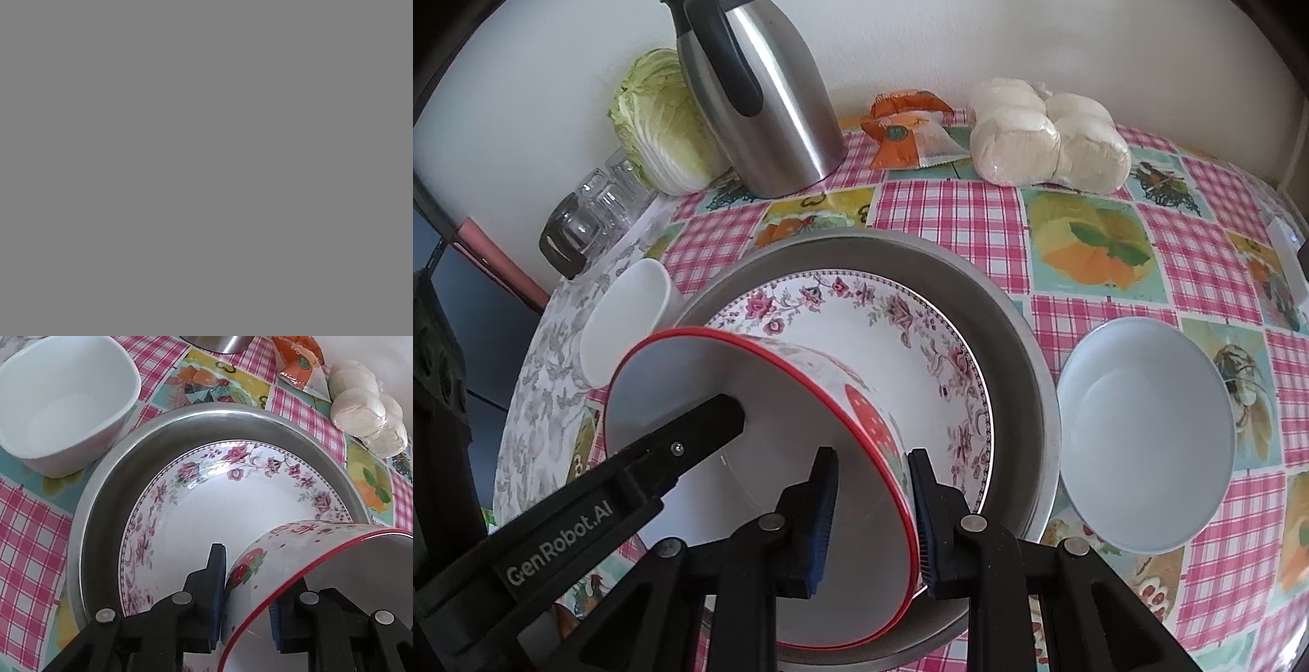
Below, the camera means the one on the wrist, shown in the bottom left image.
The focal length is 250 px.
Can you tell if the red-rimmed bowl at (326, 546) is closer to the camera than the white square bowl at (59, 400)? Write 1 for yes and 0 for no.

1

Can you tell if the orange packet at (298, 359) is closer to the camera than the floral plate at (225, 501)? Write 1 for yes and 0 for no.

0

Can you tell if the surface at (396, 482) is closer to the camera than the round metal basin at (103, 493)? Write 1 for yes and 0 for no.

0

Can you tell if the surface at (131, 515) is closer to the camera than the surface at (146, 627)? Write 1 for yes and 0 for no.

0

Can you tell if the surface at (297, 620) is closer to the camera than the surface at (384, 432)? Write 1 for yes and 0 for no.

1

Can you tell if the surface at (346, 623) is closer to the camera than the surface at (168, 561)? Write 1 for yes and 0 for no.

1

